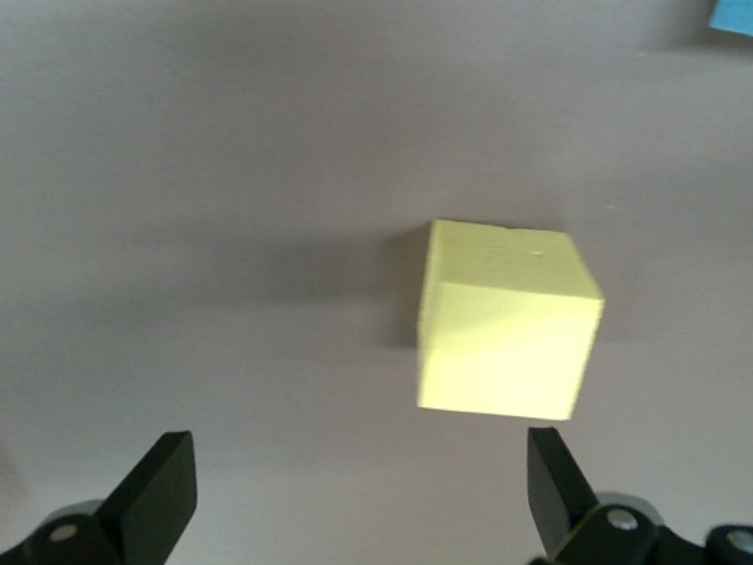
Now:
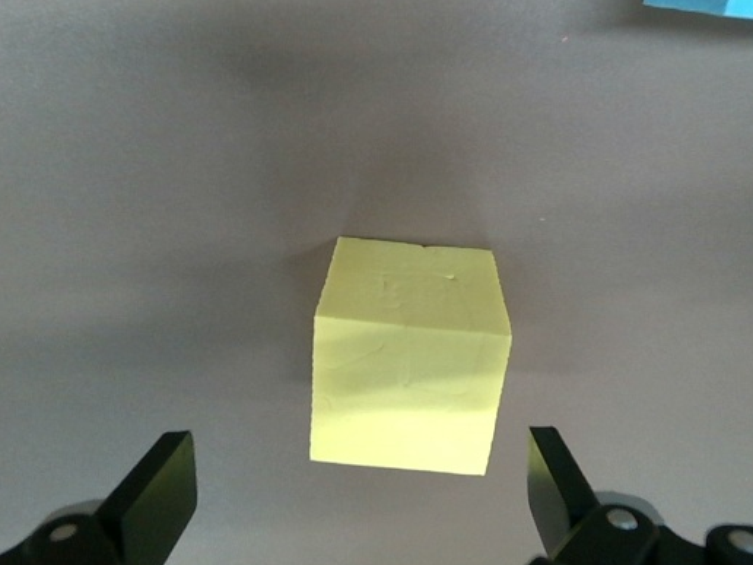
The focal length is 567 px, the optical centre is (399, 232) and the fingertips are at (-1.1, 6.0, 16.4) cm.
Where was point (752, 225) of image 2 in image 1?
out of view
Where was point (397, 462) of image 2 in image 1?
[494, 408]
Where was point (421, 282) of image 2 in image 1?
[516, 257]
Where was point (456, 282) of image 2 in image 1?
[544, 257]
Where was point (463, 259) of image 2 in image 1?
[545, 239]
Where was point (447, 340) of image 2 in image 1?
[548, 303]
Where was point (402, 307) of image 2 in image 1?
[507, 276]
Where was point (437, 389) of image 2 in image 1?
[533, 345]
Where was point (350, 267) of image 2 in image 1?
[455, 244]
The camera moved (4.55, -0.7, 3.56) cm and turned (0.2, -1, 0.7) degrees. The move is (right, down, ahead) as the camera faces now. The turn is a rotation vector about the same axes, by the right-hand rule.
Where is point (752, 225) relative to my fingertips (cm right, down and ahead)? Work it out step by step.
Match in image 1: out of view, so can't triangulate
Estimated depth ≈ 21.8 cm
Right of the camera = (x - centre x) × depth / focal length = (752 - 399) × 21.8 / 567 = 13.6 cm
Down from the camera = (y - centre y) × depth / focal length = (225 - 232) × 21.8 / 567 = -0.3 cm
From the fingertips = (right, down, depth) - fingertips = (13.6, -0.3, 21.8) - (-1.1, 6.0, 16.4) = (14.7, -6.3, 5.4) cm
Between the fingers? no
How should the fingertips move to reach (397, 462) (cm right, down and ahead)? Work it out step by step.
Match in image 1: (494, 408)
Lens distortion: small
Corrected for the turn = (494, 408) rotated by (-0.2, 1, -0.7) degrees = (506, 409)
Parallax in x = 506 - 397 = 109 px
Pixels from centre = 506 - 399 = 107 px
Depth = (focal length × move right - pixels from centre × move ahead) / parallax = (567 × 4.55 - 107 × 3.56) / 109 = (2579.85 - 380.92) / 109 = 2198.93 / 109 = 20.2 cm
Right of the camera = (x - centre x) × depth / focal length = (397 - 399) × 20.2 / 567 = -0.1 cm
Down from the camera = (y - centre y) × depth / focal length = (462 - 232) × 20.2 / 567 = 8.2 cm
From the fingertips = (right, down, depth) - fingertips = (-0.1, 8.2, 20.2) - (-1.1, 6.0, 16.4) = (1.0, 2.2, 3.8) cm
Between the fingers? no
